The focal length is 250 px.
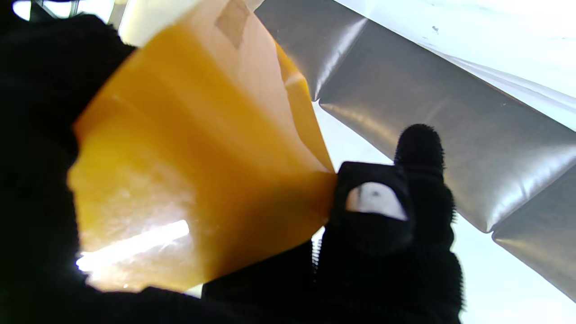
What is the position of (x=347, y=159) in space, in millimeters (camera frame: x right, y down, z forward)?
(124, -14, 493)

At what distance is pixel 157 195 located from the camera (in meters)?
0.092

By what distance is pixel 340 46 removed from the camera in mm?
484

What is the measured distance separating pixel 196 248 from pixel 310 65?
1.598 ft

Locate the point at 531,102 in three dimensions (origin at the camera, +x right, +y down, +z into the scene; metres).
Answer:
(0.352, -0.091, 0.346)

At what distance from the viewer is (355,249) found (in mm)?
84

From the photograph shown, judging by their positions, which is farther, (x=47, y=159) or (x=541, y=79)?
(x=541, y=79)

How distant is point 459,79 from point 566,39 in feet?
0.807

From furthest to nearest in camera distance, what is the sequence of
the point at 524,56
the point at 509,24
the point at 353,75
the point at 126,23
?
the point at 126,23 → the point at 353,75 → the point at 524,56 → the point at 509,24

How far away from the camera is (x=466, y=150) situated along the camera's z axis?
406mm

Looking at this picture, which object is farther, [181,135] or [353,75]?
[353,75]

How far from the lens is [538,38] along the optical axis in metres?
0.197

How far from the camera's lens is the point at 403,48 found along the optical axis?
0.436 m

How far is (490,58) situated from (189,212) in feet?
1.246

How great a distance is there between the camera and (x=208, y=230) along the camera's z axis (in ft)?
0.326

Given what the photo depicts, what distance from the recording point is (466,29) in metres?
0.262

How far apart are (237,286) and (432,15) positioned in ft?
1.119

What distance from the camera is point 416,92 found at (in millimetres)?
432

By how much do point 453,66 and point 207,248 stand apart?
0.480 meters

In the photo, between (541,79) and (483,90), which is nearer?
(541,79)

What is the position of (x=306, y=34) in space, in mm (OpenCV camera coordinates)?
(44, -275, 513)

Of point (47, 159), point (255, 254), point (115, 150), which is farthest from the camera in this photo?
point (255, 254)

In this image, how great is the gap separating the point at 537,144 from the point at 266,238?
0.474 meters
